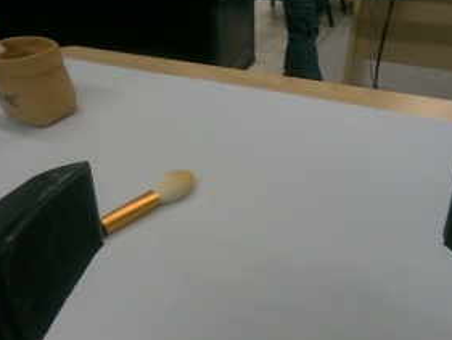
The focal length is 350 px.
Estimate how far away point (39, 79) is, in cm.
36.1
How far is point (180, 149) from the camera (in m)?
0.348
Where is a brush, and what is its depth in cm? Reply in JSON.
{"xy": [176, 186], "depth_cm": 28.2}
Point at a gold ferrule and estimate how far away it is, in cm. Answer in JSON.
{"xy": [147, 202], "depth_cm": 27.2}
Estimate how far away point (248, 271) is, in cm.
23.2
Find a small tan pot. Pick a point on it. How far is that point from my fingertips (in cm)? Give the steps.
Where the fingertips would meet: at (274, 202), depth ≈ 11.2 cm
Small tan pot: at (32, 87), depth ≈ 36.1 cm
Forward = object depth - fingertip depth = 36.1 - 11.2 = 24.9 cm
Right of the fingertips ≈ -23.2 cm
Down from the fingertips ≈ -10.4 cm
Straight-line distance = sqrt(forward^2 + right^2 + down^2) = sqrt(24.9^2 + (-23.2)^2 + (-10.4)^2) = 35.6 cm
